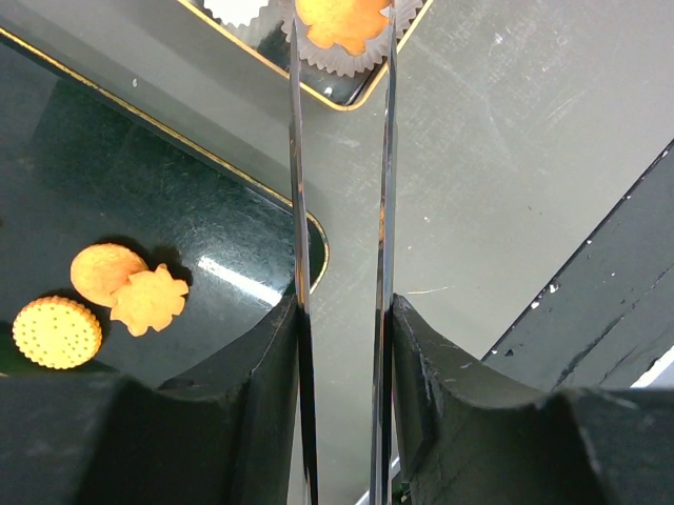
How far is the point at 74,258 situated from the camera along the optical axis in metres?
0.244

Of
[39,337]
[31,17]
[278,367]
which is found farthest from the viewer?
[39,337]

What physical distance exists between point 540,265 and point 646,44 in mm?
144

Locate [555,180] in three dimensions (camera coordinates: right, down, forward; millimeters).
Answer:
(136, -47, 261)

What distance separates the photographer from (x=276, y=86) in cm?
22.8

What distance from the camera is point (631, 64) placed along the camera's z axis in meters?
0.242

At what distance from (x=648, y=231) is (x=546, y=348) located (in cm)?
10.5

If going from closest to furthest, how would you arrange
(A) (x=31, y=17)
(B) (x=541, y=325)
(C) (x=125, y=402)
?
(C) (x=125, y=402) < (A) (x=31, y=17) < (B) (x=541, y=325)

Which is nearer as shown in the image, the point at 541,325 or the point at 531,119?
the point at 531,119

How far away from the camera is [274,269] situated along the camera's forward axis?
10.21 inches

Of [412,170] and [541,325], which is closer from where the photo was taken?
[412,170]

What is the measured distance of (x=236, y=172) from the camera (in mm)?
219

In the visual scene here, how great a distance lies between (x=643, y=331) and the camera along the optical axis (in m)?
0.299

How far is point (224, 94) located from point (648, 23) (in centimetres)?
24.6

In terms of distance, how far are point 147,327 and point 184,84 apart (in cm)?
15.1

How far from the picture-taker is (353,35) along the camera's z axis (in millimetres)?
197

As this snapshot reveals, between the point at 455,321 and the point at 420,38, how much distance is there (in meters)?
0.182

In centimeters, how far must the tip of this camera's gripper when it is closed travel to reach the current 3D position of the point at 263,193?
10.9

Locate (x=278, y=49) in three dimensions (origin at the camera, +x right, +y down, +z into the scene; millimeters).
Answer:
(-32, -102, 204)

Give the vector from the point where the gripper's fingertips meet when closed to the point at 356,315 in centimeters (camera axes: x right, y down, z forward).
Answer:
(0.9, 2.3, 13.0)

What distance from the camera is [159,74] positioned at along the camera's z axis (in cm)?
22.0

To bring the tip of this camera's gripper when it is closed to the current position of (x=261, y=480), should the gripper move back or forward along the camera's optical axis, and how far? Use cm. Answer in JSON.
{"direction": "back", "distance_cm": 7.1}

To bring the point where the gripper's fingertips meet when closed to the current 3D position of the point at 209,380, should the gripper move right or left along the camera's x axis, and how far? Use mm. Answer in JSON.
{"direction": "left", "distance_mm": 26}

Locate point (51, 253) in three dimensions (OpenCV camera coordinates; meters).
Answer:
(-0.173, 0.000, 0.242)

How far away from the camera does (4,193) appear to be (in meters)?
0.229

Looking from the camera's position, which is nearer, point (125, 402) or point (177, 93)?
point (125, 402)

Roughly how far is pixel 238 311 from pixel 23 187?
5.51 inches
